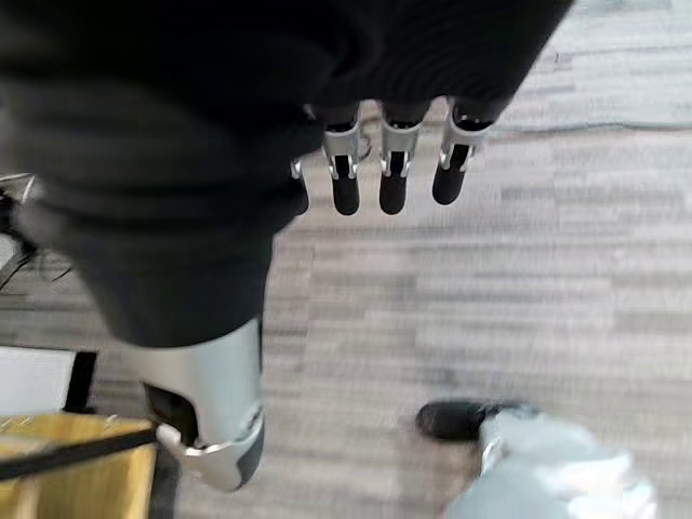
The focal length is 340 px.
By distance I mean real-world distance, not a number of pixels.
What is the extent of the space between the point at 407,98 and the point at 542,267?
2.067ft

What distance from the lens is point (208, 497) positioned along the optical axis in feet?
2.032

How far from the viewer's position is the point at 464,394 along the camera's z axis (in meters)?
0.571

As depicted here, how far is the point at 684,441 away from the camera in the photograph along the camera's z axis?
1.613ft

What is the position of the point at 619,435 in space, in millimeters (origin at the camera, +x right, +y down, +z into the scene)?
(438, 242, 513)

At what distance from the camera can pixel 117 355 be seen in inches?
29.15

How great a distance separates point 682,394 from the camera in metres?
0.508

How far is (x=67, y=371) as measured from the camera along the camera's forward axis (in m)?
0.657

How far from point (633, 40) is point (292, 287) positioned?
834mm

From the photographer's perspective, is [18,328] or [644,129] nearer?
[644,129]

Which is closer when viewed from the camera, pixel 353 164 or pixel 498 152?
pixel 353 164

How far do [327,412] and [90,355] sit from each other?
1.742 feet

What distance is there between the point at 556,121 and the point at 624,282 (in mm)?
325

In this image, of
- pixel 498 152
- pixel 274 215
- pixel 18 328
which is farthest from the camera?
pixel 18 328

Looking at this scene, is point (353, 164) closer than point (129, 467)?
Yes

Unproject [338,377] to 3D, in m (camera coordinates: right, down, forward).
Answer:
(0.015, 0.186, 0.618)

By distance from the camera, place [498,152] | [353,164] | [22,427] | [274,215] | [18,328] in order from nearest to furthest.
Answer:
[274,215] < [353,164] < [22,427] < [498,152] < [18,328]

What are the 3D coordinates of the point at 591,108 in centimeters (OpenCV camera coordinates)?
(49.6, -31.9, 64.4)

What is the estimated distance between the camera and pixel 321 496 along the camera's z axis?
0.578m

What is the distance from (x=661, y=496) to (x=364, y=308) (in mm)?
516

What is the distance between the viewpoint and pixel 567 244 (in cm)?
59.6

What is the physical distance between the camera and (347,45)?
0.174 ft

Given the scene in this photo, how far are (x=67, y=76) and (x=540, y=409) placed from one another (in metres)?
0.665
